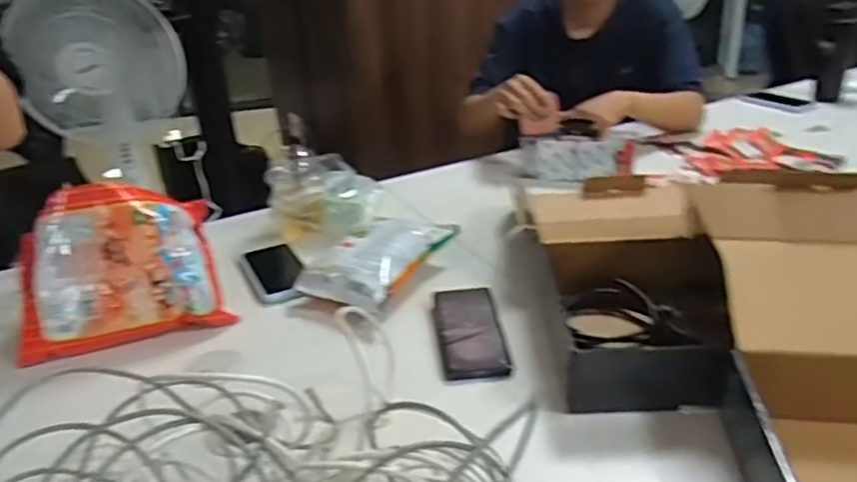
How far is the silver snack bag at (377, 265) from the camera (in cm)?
91.7
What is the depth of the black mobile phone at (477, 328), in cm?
80.6
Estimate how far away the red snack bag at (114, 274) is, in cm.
80.6
